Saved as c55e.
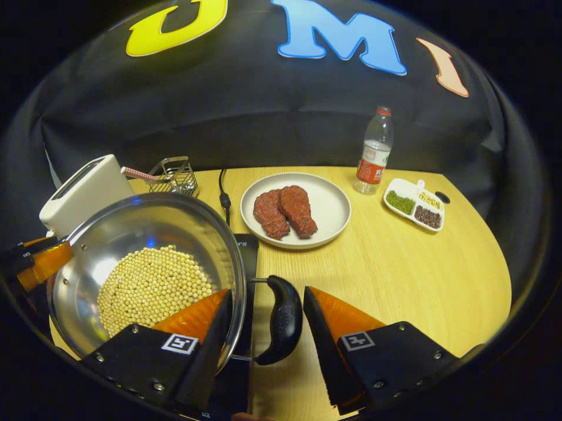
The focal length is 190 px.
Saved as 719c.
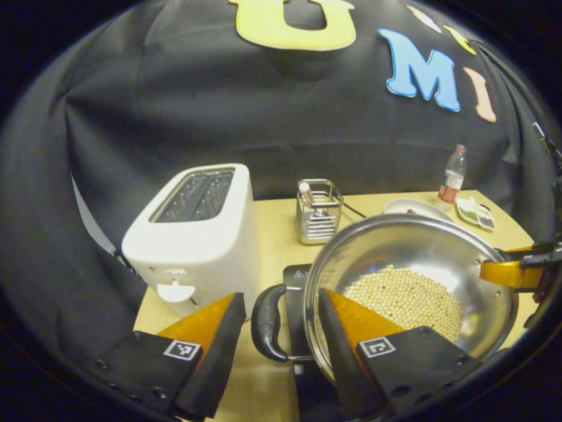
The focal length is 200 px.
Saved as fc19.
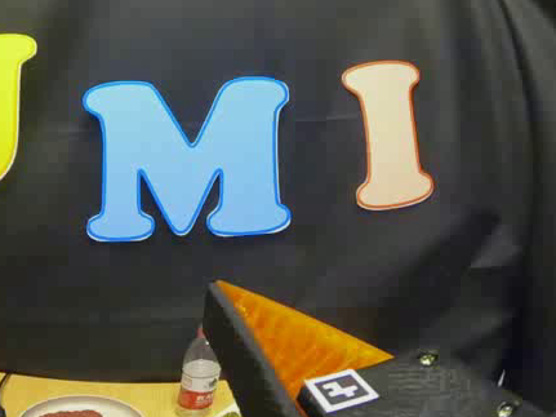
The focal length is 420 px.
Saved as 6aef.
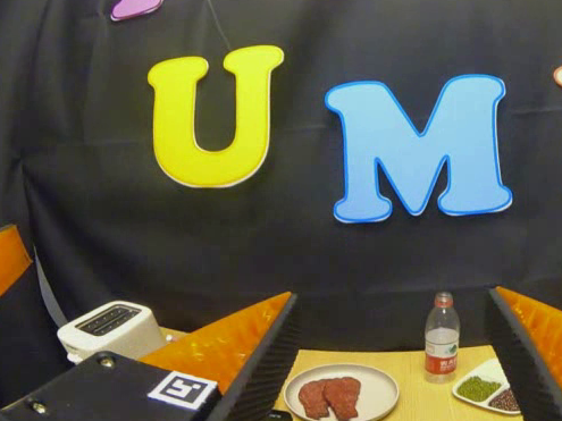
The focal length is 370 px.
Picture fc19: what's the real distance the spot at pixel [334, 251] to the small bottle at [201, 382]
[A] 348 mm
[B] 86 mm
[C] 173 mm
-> A
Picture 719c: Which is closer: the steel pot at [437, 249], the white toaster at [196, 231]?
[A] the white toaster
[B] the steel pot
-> A
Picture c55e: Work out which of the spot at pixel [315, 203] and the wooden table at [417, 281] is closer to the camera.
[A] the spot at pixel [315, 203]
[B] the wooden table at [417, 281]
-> B
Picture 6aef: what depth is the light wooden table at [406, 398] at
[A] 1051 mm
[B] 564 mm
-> B
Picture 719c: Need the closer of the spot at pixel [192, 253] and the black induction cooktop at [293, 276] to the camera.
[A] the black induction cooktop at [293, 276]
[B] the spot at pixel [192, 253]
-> B
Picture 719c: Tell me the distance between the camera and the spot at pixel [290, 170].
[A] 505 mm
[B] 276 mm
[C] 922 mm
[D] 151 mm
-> A
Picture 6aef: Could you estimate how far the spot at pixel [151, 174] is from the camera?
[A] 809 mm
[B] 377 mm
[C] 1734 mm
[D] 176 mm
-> A
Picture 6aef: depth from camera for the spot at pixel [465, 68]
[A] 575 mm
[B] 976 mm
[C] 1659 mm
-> A
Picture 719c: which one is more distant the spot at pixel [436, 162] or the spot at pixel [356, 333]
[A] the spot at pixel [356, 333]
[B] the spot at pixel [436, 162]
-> B
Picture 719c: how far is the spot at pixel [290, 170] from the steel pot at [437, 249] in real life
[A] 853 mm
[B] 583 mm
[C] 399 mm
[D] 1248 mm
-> C
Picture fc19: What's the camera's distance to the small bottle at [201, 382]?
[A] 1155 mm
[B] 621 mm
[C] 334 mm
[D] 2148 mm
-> B
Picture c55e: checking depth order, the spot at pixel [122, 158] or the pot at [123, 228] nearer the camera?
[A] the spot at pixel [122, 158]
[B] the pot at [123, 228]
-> B
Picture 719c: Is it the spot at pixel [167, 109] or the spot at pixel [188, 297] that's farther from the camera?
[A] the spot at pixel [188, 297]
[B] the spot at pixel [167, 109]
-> B
